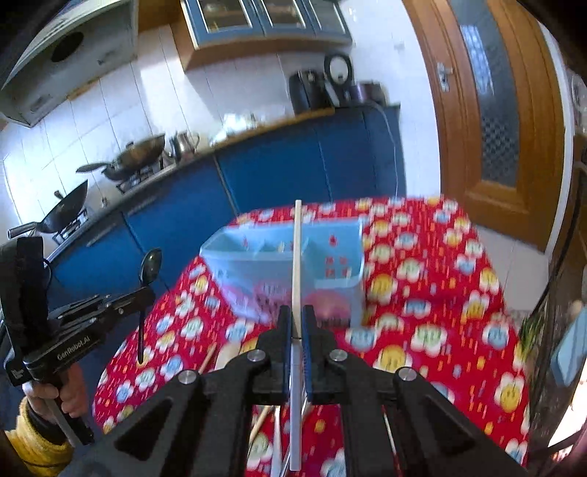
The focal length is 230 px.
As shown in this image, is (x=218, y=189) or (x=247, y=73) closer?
(x=218, y=189)

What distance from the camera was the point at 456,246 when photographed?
11.39 inches

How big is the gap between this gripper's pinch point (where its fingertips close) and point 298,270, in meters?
0.029

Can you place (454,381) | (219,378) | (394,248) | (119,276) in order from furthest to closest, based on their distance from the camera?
(119,276) → (394,248) → (454,381) → (219,378)

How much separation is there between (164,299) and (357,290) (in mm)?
364

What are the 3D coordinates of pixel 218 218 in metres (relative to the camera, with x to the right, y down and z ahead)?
(-0.279, -0.135, 0.795)

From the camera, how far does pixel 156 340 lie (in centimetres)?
30.4

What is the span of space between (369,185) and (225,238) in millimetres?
1139

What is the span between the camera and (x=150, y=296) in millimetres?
173

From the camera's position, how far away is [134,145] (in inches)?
24.43

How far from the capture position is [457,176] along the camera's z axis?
107.2cm

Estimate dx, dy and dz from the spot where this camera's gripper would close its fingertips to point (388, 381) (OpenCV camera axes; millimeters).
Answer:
(32, 8, -64)

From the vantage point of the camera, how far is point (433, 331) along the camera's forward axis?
198 millimetres

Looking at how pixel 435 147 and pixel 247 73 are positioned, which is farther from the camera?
pixel 435 147

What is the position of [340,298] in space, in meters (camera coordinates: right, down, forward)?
(0.047, 0.045, 0.224)

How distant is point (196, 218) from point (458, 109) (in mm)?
1459

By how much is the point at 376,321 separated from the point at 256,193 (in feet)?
2.351

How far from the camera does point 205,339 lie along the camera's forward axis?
0.286 m

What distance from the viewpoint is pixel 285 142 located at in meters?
0.837

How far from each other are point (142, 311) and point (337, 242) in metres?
0.219

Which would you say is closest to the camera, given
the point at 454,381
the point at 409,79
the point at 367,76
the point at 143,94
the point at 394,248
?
the point at 454,381

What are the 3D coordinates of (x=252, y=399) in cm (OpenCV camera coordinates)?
(-1.4, 4.8, 6.3)

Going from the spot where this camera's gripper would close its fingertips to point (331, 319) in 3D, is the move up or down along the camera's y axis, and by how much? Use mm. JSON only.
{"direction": "down", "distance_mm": 37}

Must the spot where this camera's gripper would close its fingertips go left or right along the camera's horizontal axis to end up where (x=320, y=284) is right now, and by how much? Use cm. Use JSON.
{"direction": "right", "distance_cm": 2.4}

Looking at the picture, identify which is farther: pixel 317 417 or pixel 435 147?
pixel 435 147

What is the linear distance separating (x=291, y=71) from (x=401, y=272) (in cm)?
155.5

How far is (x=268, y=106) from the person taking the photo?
1.195 metres
